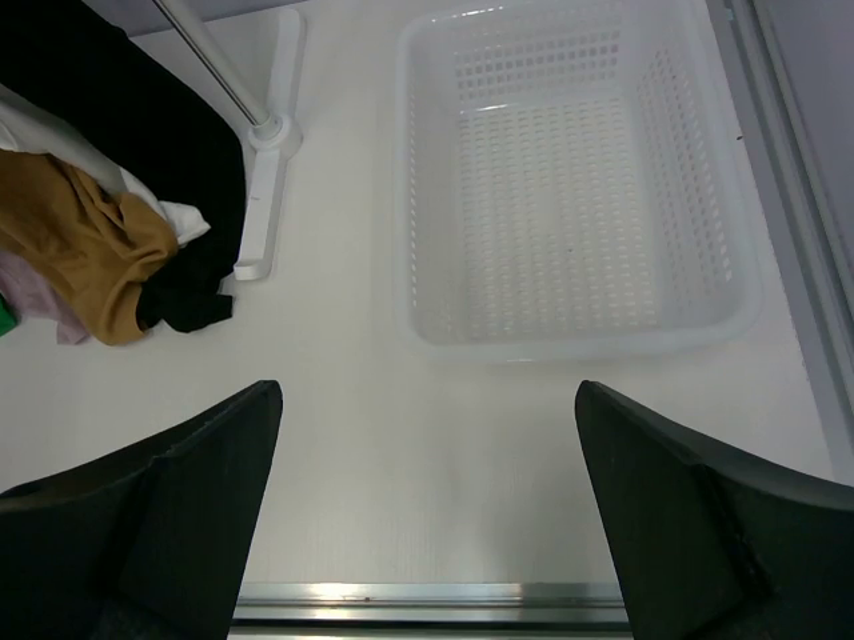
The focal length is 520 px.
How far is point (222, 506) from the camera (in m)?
0.110
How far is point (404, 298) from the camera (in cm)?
40.7
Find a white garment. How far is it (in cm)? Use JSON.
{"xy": [31, 130], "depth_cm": 47.8}
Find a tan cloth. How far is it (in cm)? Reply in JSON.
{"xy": [96, 246], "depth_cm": 56.8}
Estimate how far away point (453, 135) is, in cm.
55.9
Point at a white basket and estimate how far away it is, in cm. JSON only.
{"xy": [574, 226], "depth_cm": 50.9}
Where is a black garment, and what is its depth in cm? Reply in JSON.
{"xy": [75, 66], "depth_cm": 45.0}
